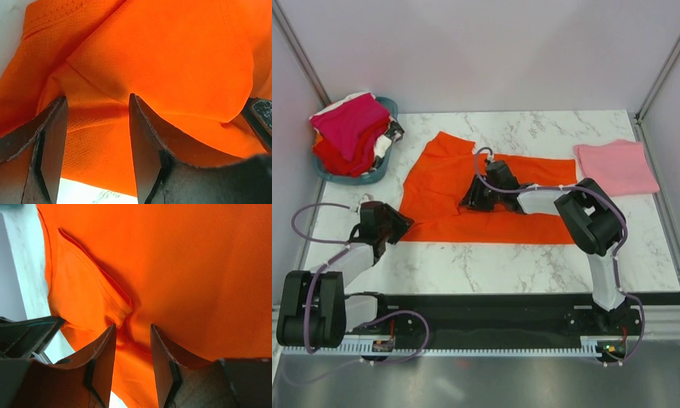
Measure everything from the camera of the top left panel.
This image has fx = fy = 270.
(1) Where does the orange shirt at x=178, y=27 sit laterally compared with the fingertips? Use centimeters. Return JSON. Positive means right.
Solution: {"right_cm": 5.6}
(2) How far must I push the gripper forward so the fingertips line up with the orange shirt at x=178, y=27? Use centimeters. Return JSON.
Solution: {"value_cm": 5.9}
